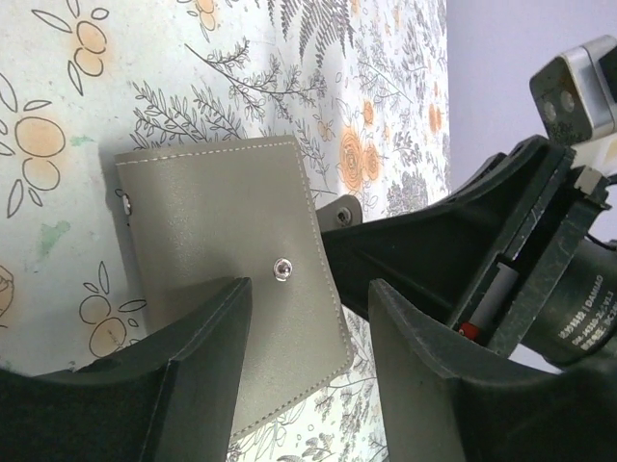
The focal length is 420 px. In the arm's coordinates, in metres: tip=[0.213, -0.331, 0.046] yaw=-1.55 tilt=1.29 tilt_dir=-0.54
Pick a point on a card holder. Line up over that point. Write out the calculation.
Card holder: at (225, 225)
Where the gripper would land: (265, 286)
Gap right in the picture ≈ -0.018 m
Gap up in the picture ≈ 0.022 m
Picture right, in the arm's axes = (cos(yaw), sin(yaw)) = (cos(-1.55), sin(-1.55)) = (0.021, -1.000)
Picture up, in the arm's axes = (-sin(yaw), cos(yaw)) = (1.000, 0.021)
Move = gap right × picture right + gap up × picture up = -0.018 × (0.021, -1.000) + 0.022 × (1.000, 0.021) = (0.022, 0.018) m
Goal = tip + move = (0.213, -0.331) + (0.022, 0.018) = (0.235, -0.313) m
Distance to move = √(0.022² + 0.018²) = 0.028 m
Lined up before the move (within 0.02 m)? 0.028 ≥ 0.02, so no
